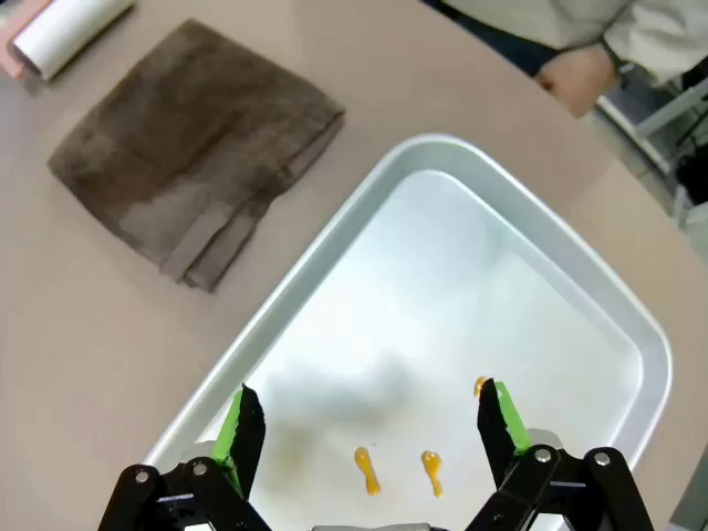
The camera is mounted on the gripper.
Is pixel (263, 100) out past 600 millimetres from the camera?
no
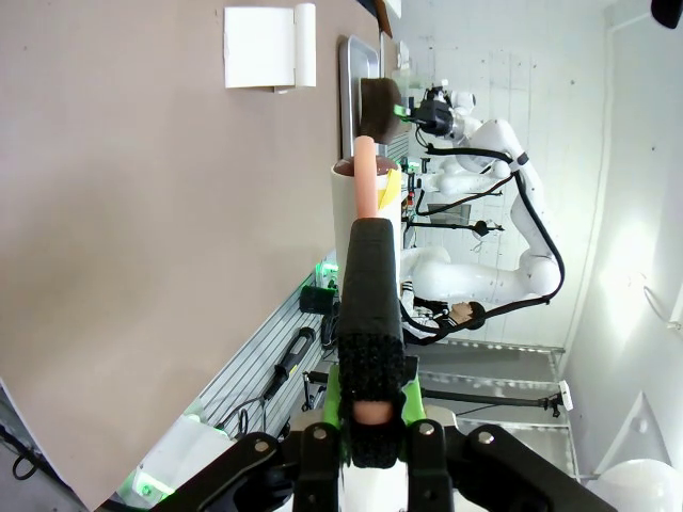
Is pixel (273, 142) out past 880 millimetres from the camera?
no
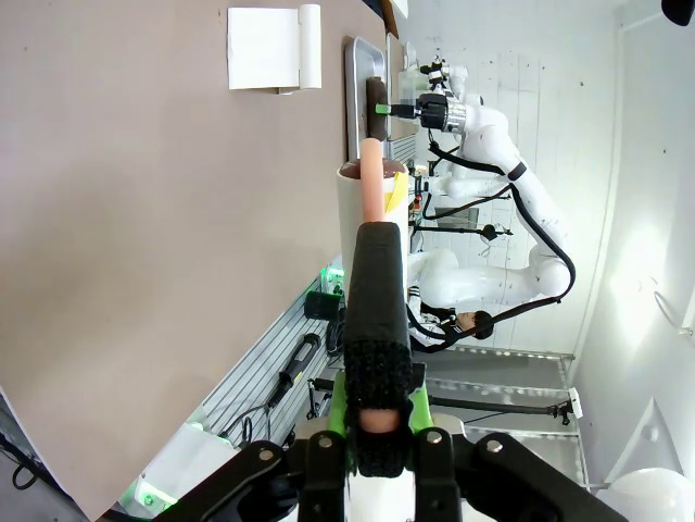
Is pixel (567, 100) out past 5000 millimetres from the camera?
no
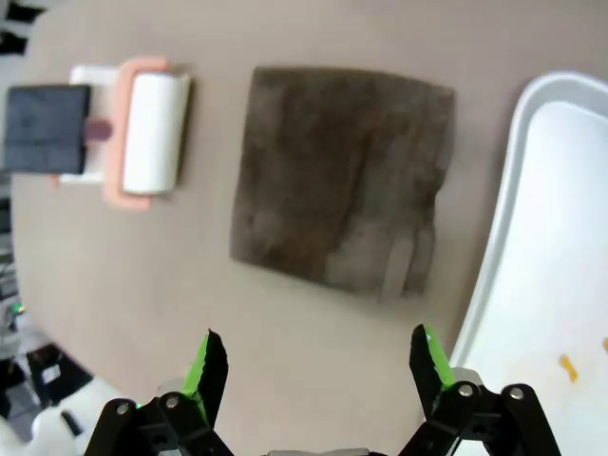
Is pixel (367, 441) out past 400 millimetres from the camera?
no
